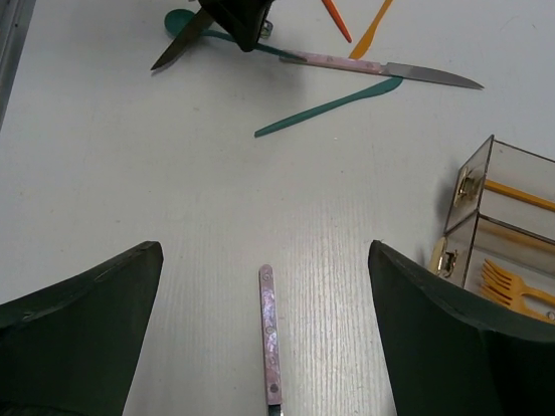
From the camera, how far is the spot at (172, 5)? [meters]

Looks like 0.48 m.

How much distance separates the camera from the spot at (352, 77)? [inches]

It's about 18 in away.

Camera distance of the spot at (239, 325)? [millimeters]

345 mm.

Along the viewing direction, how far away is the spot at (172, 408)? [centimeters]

Approximately 32 cm.

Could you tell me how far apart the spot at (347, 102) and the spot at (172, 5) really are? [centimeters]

I get 25 cm.

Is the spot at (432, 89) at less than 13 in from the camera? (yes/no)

no

